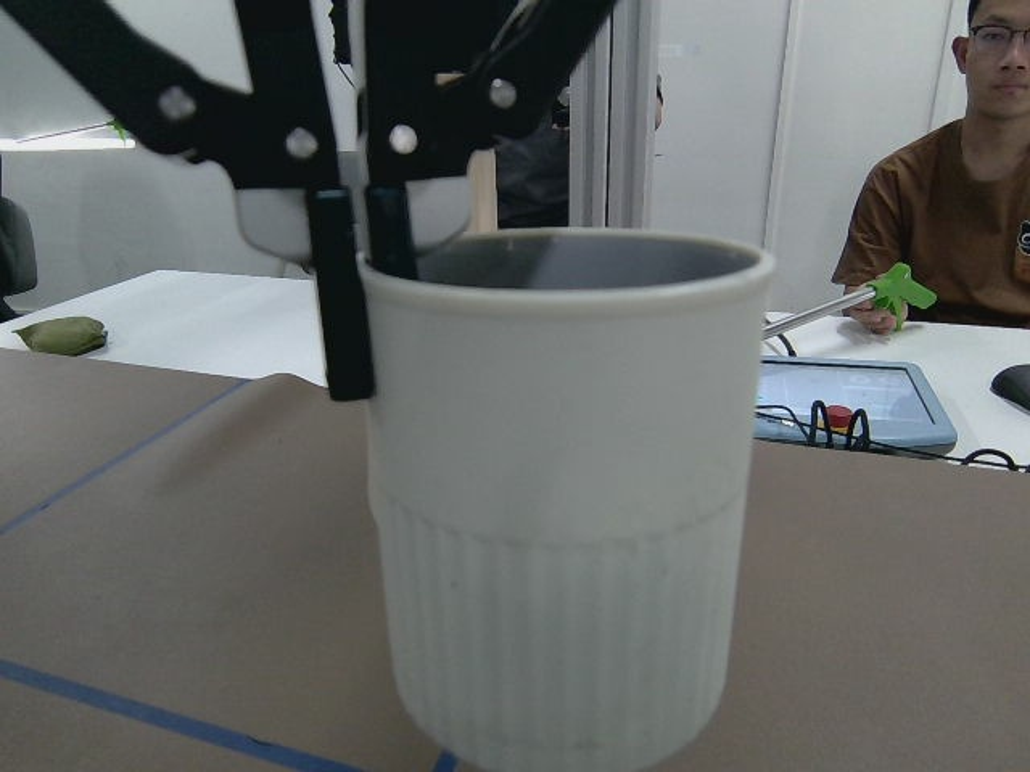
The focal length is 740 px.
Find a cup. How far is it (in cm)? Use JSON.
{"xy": [564, 402], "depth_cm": 14.3}
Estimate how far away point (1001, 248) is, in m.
1.346
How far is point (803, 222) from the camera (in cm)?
236.7
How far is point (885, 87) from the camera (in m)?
2.163
